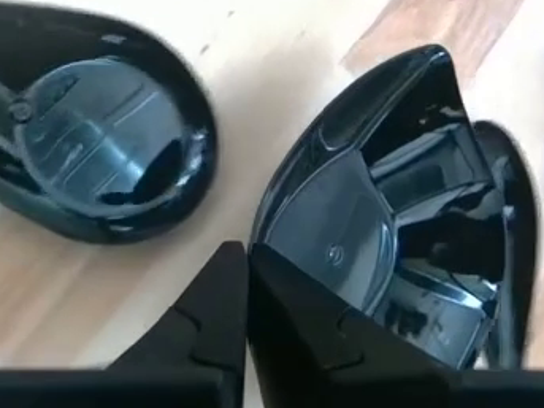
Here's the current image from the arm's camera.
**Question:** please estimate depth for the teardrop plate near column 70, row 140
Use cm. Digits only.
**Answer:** 10.6

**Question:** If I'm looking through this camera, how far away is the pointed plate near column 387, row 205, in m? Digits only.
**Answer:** 0.132

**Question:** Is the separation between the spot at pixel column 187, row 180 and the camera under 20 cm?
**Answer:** Yes

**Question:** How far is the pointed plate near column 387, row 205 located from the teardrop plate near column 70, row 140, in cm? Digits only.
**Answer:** 7.7

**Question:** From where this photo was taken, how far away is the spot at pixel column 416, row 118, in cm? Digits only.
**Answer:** 13.3

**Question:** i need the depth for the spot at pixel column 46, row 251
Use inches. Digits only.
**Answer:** 4.7

